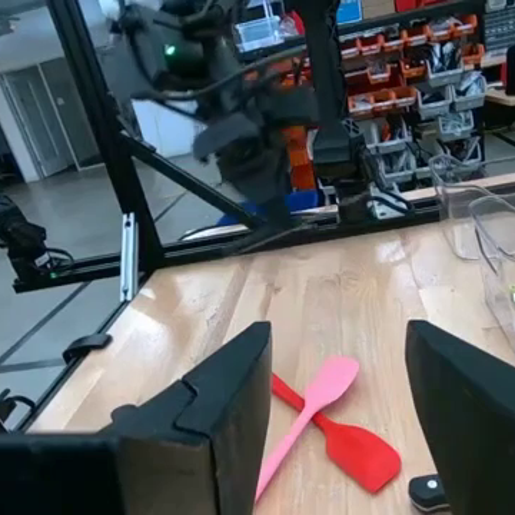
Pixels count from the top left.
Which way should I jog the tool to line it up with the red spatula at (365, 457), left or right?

right

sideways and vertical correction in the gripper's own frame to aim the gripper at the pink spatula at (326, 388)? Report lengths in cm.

2.0 cm to the right / 19.5 cm down

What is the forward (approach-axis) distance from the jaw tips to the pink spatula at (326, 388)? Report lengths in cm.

~24.9 cm

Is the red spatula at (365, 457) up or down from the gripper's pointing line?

down

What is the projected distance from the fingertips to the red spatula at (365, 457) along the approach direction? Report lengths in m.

~0.175 m

